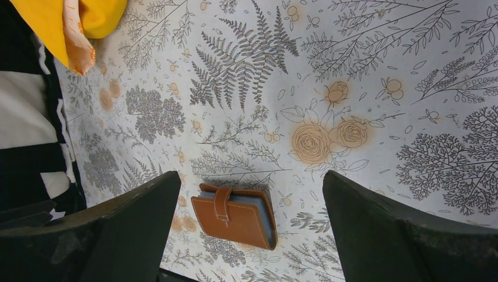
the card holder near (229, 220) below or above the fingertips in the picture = Below.
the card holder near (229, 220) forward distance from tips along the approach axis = 0.04 metres.
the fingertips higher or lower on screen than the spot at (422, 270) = Higher.
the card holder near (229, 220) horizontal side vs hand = Left.
